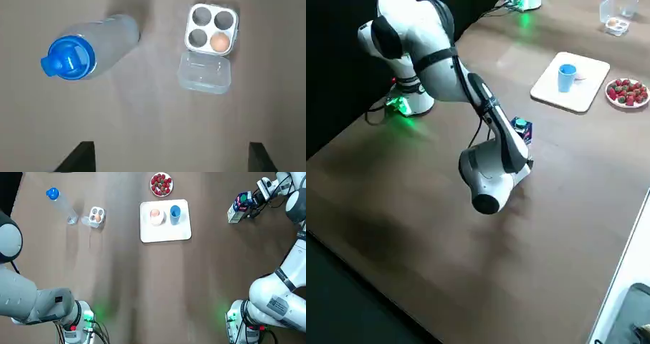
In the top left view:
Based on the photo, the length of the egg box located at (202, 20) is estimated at 18 centimeters.
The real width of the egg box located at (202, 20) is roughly 10 centimeters.
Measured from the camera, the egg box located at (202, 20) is 57 centimeters away.
